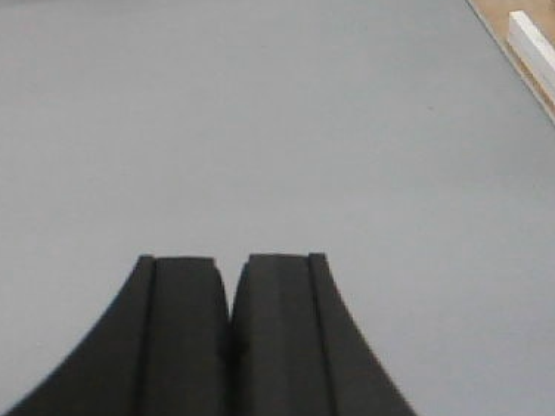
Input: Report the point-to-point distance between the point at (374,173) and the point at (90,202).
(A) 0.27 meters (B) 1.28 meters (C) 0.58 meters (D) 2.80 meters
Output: C
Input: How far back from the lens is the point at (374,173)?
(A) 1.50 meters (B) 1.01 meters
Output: A
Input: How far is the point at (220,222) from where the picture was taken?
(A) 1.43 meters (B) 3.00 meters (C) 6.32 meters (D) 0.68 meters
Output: A
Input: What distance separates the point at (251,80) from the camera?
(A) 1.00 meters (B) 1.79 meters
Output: B
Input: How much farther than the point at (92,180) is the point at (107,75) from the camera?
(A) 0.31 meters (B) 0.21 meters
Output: A
